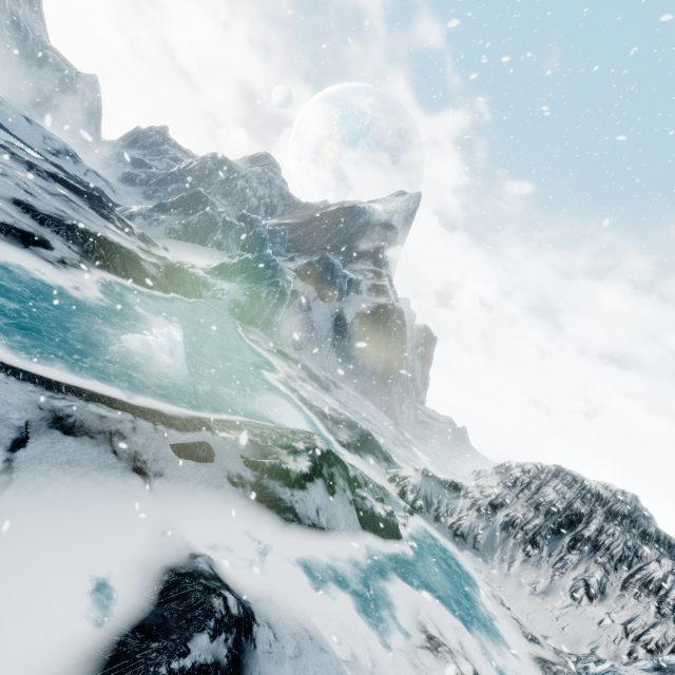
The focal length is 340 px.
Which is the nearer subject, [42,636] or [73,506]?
[42,636]

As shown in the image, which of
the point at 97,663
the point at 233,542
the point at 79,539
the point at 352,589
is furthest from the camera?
the point at 352,589

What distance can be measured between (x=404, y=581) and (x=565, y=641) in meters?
5.96

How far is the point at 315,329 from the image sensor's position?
31.5m

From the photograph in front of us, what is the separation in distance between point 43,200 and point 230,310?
39.7 ft

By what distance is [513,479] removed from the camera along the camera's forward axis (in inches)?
555

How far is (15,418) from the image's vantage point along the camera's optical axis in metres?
4.01

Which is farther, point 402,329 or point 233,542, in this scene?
point 402,329

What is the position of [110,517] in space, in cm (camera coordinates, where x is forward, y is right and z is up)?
(404, -272, -215)

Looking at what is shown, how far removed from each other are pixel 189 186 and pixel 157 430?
272 feet

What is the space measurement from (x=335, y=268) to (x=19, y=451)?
114ft

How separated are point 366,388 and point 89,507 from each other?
97.6 feet

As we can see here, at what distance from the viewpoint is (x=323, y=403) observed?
16766mm

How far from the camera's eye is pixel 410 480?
12758 mm

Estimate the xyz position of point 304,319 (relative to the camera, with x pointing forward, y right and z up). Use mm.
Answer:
(31688, -3119, 1733)

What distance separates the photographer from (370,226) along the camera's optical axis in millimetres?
56031

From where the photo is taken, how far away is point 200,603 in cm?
328

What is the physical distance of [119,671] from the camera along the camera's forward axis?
262 centimetres

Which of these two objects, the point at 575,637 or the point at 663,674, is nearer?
the point at 663,674

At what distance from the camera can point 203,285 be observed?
76.6ft

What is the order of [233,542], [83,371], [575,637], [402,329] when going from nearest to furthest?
[233,542] < [83,371] < [575,637] < [402,329]

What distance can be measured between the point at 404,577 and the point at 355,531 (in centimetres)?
169

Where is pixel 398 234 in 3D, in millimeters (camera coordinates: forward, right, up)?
(55500, 9973, 16910)
